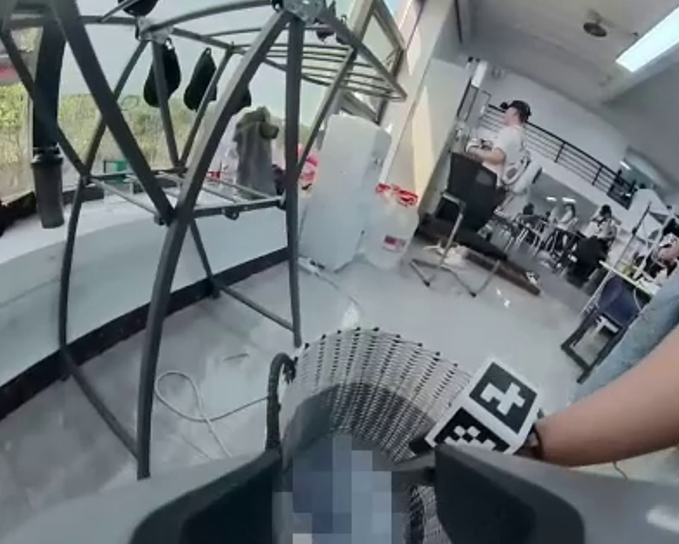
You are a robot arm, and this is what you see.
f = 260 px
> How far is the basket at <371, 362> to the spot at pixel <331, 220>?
1.071m
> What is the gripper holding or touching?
It's unclear; the area between the jaws is pixelated
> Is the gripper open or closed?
The gripper looks open, with a wide gap between its jaws.
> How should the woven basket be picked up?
By its handle or rim, gently
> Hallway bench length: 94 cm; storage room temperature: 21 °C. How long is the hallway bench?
94 cm
